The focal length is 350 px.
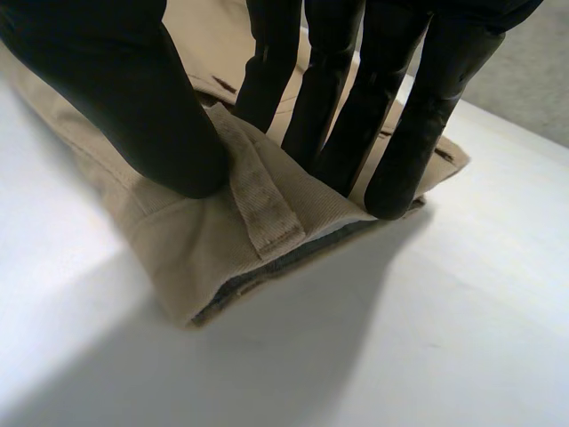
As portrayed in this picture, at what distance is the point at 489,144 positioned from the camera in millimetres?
469

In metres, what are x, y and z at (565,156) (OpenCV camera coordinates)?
(0.426, -0.082, 0.519)

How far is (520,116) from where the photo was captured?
23.15 inches

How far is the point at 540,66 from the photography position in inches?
21.63

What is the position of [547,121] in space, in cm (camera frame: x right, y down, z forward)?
(44.0, -14.8, 57.4)

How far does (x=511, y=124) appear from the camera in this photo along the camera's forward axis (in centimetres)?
58.7

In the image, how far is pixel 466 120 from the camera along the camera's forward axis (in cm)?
51.9

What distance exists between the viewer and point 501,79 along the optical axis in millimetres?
581

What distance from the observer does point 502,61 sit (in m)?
0.57

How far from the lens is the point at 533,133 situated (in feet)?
1.87

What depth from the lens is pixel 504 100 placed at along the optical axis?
1.936 ft
